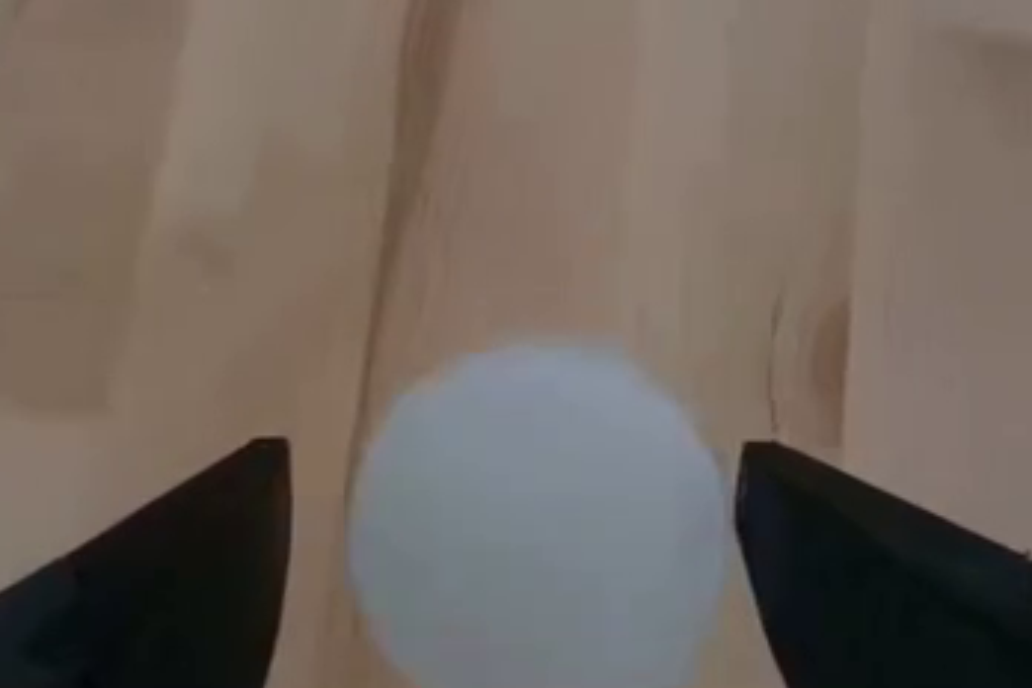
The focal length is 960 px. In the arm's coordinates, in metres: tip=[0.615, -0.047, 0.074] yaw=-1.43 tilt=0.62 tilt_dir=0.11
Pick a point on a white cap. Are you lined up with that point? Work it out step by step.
White cap: pixel (535, 535)
Where the gripper would land, going straight down: (534, 494)
Offset right in the picture ≈ -0.001 m
Offset up in the picture ≈ -0.006 m
Picture right, in the arm's axes = (cos(yaw), sin(yaw)) = (cos(-1.43), sin(-1.43)) = (0.140, -0.990)
Picture up, in the arm's axes = (-sin(yaw), cos(yaw)) = (0.990, 0.140)
Move = offset right × picture right + offset up × picture up = -0.001 × (0.140, -0.990) + (-0.006) × (0.990, 0.140) = (-0.006, 0.000) m
Goal = tip + move = (0.615, -0.047) + (-0.006, 0.000) = (0.609, -0.047) m
Length of the move = √((-0.006)² + 0.000²) = 0.006 m
Lined up (within 0.02 m)? 0.006 < 0.02, so yes
